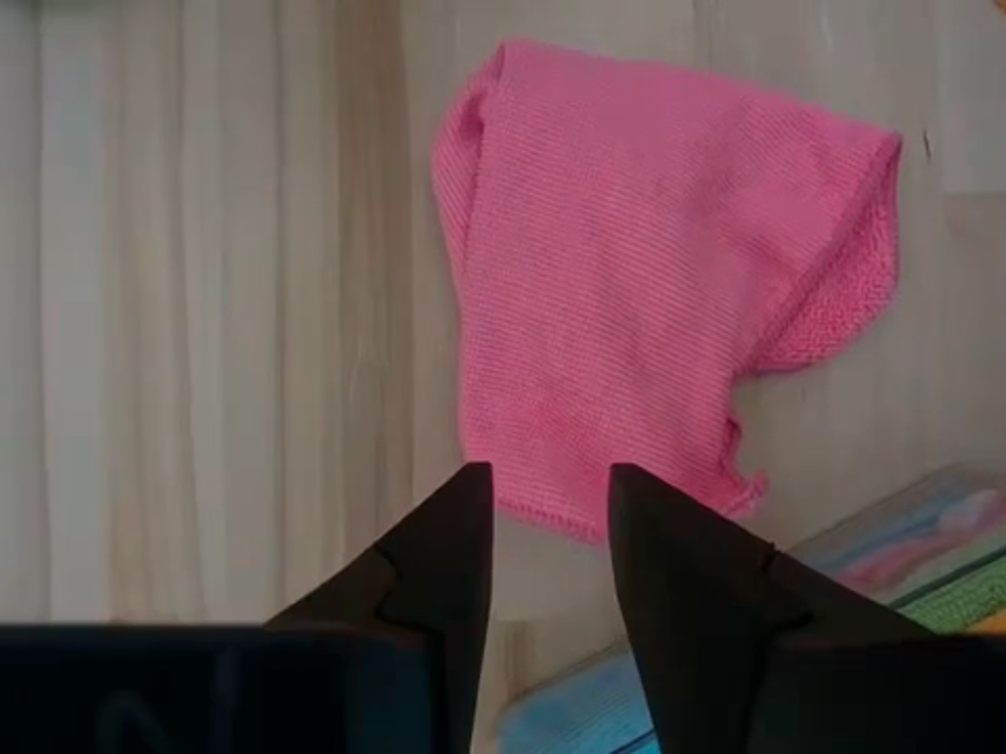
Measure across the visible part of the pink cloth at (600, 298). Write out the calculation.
True size ≈ 14.3 cm
Edges: (454, 274), (846, 339)
Apparent size = √((846 − 454)² + (339 − 274)²) = 397 px
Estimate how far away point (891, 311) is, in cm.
25.4
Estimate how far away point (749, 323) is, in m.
0.24
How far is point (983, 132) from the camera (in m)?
0.26
